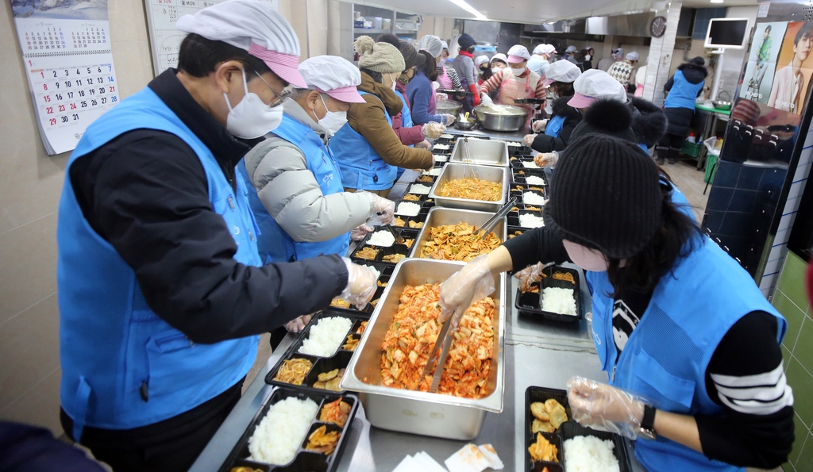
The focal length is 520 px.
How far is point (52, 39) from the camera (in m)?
1.658
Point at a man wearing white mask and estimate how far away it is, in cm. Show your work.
Location: (309, 171)
Edges: (298, 259), (324, 56)
Apparent size = √((324 − 298)² + (259 − 56)²) = 205 px
Actual size ≈ 63.9 cm
Depth = focal length × actual size ÷ apparent size = 520 × 63.9 ÷ 205 = 162.1 cm
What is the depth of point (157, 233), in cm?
84.0
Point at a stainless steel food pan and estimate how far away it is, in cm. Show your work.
Location: (422, 402)
Edges: (414, 259), (428, 435)
Apparent size = √((428 − 414)² + (435 − 259)²) = 177 px
Actual size ≈ 38.4 cm
Depth = focal length × actual size ÷ apparent size = 520 × 38.4 ÷ 177 = 112.8 cm
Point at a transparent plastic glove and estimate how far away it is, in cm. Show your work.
Location: (606, 407)
Edges: (568, 390), (640, 423)
Apparent size = √((640 − 568)² + (423 − 390)²) = 79 px
Actual size ≈ 15.8 cm
Depth = focal length × actual size ÷ apparent size = 520 × 15.8 ÷ 79 = 104.0 cm
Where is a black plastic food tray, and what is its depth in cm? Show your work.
Location: (317, 360)
Edges: (279, 385), (367, 314)
Apparent size = √((367 − 279)² + (385 − 314)²) = 113 px
Actual size ≈ 28.6 cm
Depth = focal length × actual size ÷ apparent size = 520 × 28.6 ÷ 113 = 131.6 cm
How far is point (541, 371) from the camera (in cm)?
137.5
